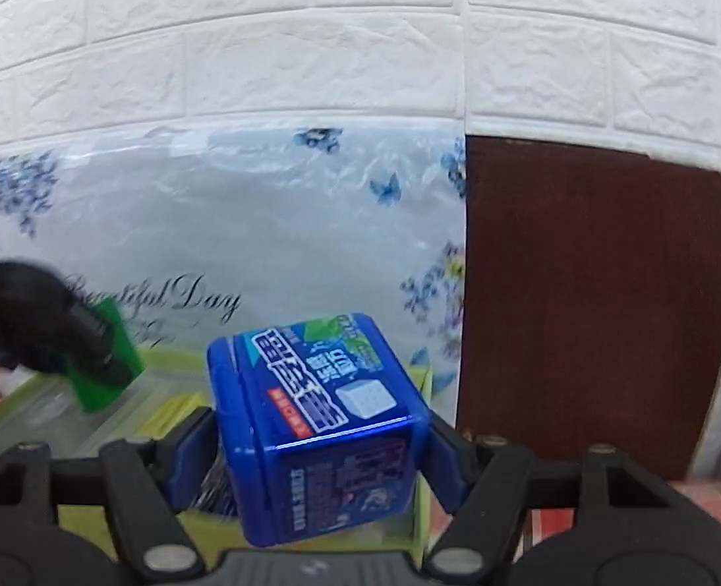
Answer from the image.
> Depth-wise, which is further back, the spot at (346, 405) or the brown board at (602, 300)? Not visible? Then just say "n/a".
brown board at (602, 300)
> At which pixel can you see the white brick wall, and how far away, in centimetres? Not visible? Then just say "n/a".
(312, 36), 30 centimeters
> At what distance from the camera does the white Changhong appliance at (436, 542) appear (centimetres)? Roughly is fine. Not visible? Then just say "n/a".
n/a
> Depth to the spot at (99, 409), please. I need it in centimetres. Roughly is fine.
29
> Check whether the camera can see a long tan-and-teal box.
nope
